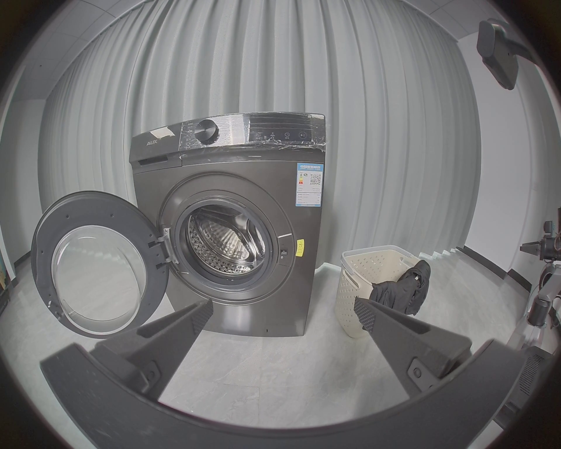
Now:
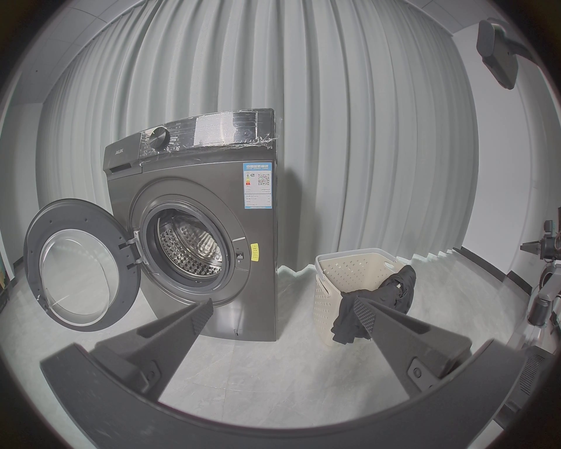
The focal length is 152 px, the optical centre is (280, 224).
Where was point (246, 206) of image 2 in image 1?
[297, 204]
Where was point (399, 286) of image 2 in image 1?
[417, 278]
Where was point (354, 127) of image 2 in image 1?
[370, 132]
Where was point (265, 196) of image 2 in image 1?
[315, 195]
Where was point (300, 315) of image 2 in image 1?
[322, 310]
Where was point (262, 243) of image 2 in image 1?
[308, 239]
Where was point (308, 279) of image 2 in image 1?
[325, 276]
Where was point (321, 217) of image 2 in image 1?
[338, 216]
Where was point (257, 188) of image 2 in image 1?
[309, 187]
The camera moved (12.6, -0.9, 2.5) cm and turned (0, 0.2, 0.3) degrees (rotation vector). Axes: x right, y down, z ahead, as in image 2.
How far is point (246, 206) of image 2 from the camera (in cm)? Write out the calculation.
Same point in image 1: (297, 204)
Lens distortion: small
Without the rotation = (297, 204) rotated by (0, -0.2, -0.3) degrees = (296, 204)
Parallax in x = 296 - 246 = 50 px
Pixels from centre = 296 - 280 = 16 px
Depth = (focal length × move right - pixels from centre × move ahead) / parallax = (152 × 12.6 - 16 × 2.5) / 50 = (1915.2 - 40) / 50 = 1875.2 / 50 = 37.5 cm
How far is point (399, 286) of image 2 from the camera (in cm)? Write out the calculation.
Same point in image 1: (417, 278)
Lens distortion: too large to triangulate
Estimated depth ≈ 45.1 cm
